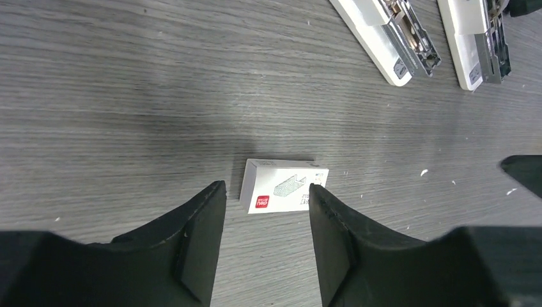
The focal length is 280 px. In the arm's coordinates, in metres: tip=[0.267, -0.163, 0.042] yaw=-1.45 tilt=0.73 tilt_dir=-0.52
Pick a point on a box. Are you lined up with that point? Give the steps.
Box: pixel (277, 179)
Going straight down, the gripper lands at: (252, 178)
Gap right in the picture ≈ 0.016 m
Gap up in the picture ≈ -0.003 m
Picture right, in the arm's axes = (cos(yaw), sin(yaw)) = (cos(-1.45), sin(-1.45)) = (0.121, -0.993)
Picture up, in the arm's axes = (-sin(yaw), cos(yaw)) = (0.993, 0.121)
Move = gap right · picture right + gap up · picture up = 0.016 · (0.121, -0.993) + (-0.003) · (0.993, 0.121) = (-0.001, -0.016) m
Goal = tip + move = (0.267, -0.163) + (-0.001, -0.016) = (0.266, -0.179) m
Length of the move = √((-0.001)² + (-0.016)²) = 0.016 m
Lined up (within 0.02 m)? 0.016 < 0.02, so yes
